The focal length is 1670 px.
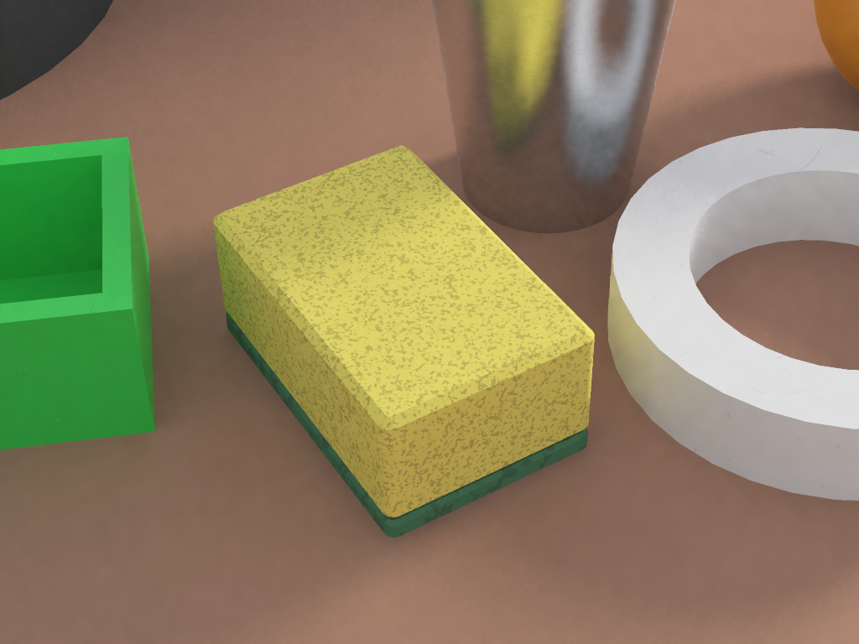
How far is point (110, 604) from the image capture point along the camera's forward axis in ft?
1.218

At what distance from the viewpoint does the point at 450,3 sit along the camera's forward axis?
16.49 inches

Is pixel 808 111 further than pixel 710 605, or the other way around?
pixel 808 111

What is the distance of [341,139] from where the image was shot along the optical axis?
1.631 feet

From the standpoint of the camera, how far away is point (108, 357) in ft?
1.284

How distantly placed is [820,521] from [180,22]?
0.276 meters

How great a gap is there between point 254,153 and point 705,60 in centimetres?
14.5

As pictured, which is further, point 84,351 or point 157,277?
point 157,277

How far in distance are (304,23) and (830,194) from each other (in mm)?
188

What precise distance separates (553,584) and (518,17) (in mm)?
137

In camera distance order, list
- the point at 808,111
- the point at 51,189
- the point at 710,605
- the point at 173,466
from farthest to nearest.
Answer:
the point at 808,111 > the point at 51,189 > the point at 173,466 > the point at 710,605

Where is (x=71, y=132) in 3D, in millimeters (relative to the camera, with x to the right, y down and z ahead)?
(-107, -57, 502)

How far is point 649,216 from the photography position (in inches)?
16.93

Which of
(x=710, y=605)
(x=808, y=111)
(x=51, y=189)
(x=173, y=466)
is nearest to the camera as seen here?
(x=710, y=605)

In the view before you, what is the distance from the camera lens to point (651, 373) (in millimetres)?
402

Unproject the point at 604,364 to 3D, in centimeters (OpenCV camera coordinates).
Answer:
(4.4, 1.1, 42.5)

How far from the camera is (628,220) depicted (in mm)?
429

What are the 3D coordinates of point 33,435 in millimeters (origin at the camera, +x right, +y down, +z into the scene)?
(-96, 28, 405)

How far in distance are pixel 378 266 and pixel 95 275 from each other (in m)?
0.095

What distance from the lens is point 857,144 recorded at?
17.75 inches

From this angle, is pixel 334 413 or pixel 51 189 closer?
pixel 334 413

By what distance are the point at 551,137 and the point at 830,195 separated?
78 millimetres

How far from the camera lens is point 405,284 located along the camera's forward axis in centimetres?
39.0
